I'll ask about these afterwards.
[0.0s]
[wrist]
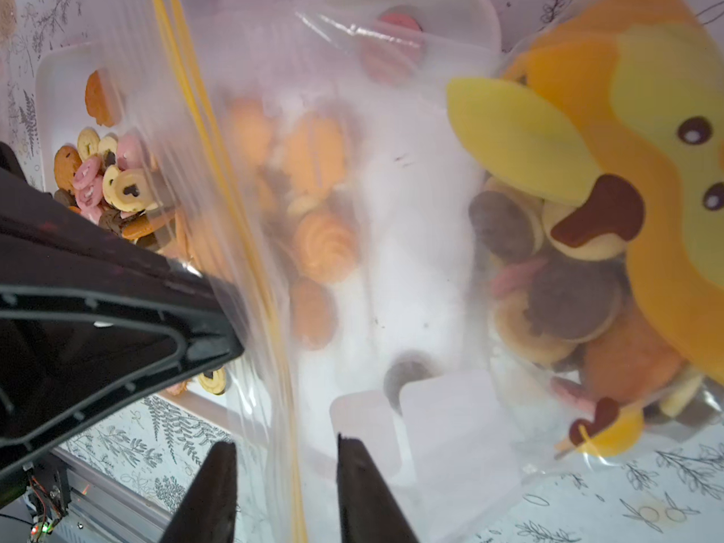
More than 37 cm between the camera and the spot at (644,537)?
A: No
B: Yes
A
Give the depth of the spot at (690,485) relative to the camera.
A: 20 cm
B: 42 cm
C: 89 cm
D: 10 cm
A
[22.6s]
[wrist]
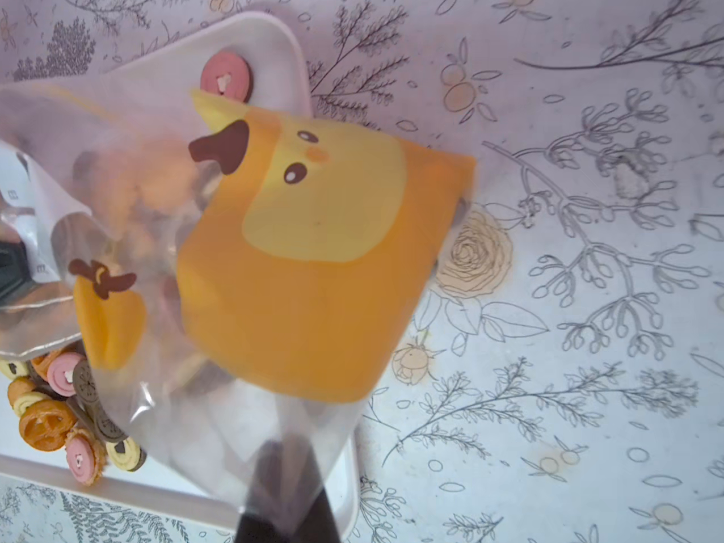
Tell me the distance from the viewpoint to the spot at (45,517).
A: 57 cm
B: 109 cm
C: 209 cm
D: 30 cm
D
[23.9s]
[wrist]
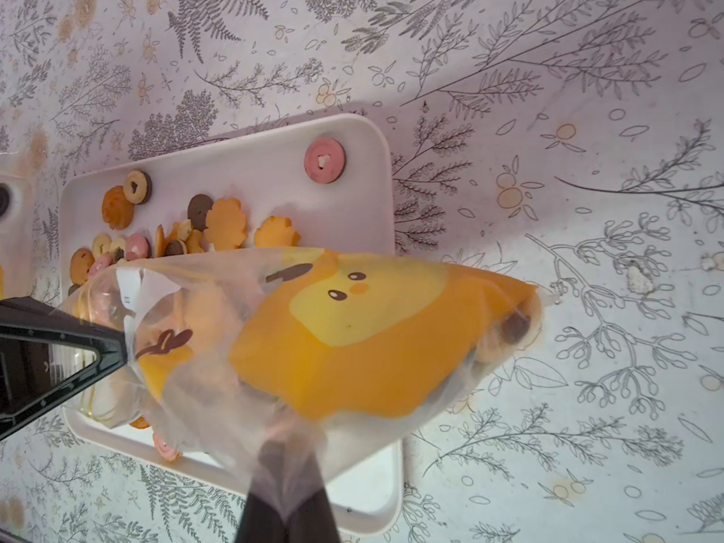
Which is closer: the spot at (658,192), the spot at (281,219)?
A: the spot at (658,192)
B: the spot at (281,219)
A
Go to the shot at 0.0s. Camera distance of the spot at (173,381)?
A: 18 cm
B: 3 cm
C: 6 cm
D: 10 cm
D
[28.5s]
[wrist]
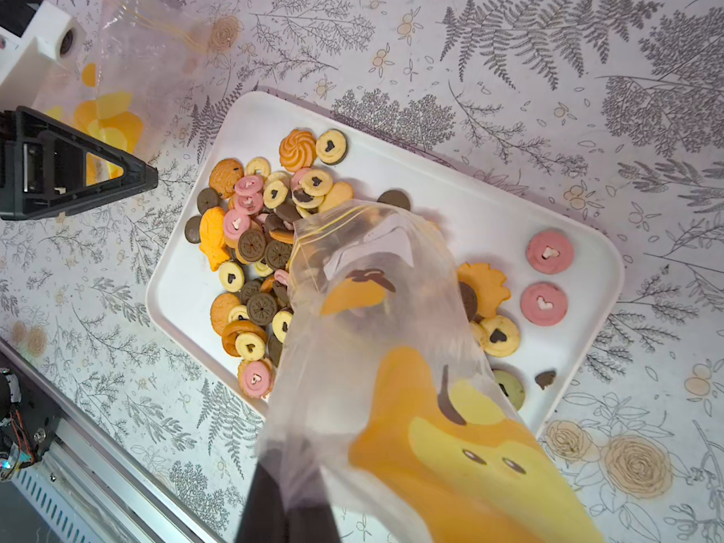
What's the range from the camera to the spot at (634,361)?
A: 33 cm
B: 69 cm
A
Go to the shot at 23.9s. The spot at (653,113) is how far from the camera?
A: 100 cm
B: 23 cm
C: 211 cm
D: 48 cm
B
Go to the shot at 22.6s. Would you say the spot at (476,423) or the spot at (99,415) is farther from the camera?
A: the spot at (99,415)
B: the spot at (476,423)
A
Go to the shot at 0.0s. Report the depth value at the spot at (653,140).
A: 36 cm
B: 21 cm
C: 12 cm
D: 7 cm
C
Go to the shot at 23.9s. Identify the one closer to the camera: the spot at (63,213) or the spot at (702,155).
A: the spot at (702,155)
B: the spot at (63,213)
A
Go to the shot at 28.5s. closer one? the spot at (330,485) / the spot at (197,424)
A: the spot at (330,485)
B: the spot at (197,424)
A
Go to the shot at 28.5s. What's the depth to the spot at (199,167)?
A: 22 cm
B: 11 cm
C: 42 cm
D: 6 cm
C
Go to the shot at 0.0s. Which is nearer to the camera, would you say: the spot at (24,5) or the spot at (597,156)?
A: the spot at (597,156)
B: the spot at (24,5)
A
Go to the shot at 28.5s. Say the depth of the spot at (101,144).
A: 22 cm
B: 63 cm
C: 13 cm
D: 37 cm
A
